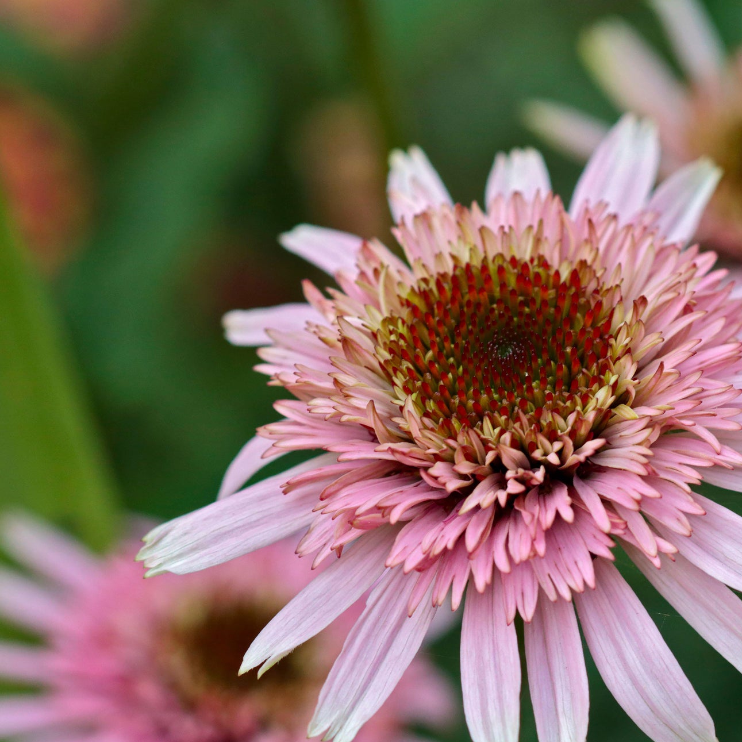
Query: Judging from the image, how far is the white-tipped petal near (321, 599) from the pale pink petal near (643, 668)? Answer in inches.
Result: 1.4 inches.
